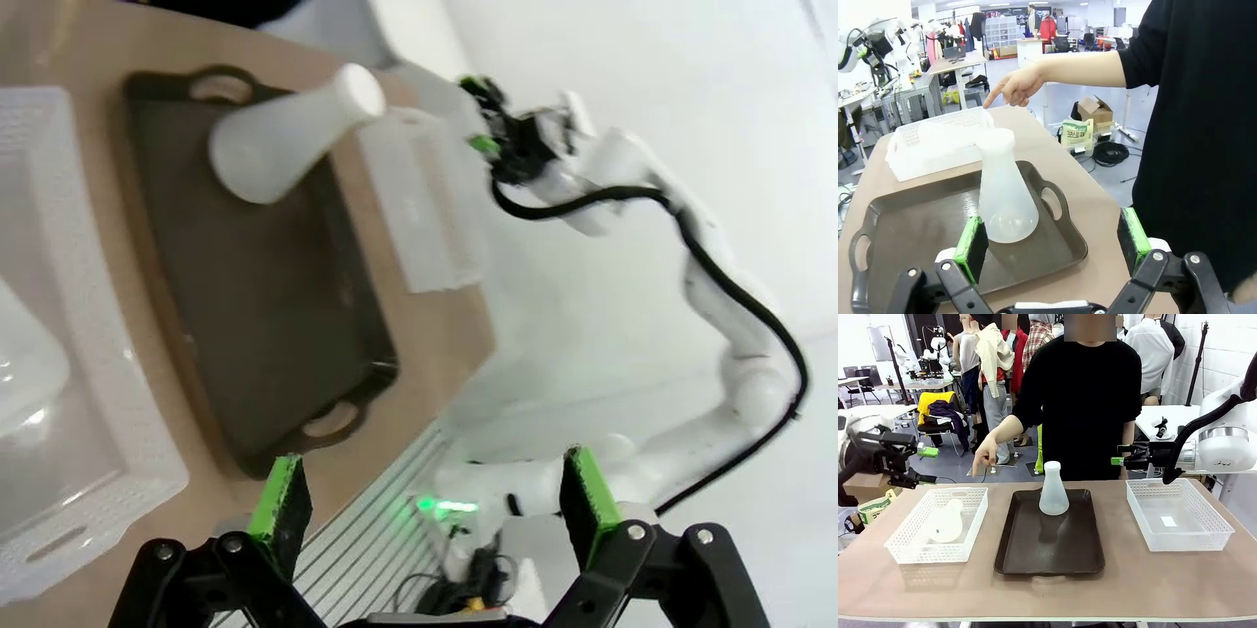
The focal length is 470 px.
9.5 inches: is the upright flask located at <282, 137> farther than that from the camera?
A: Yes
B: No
A
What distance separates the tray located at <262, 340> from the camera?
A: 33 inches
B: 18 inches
B
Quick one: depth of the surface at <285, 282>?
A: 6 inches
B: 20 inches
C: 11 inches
B
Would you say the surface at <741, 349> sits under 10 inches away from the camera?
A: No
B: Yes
A
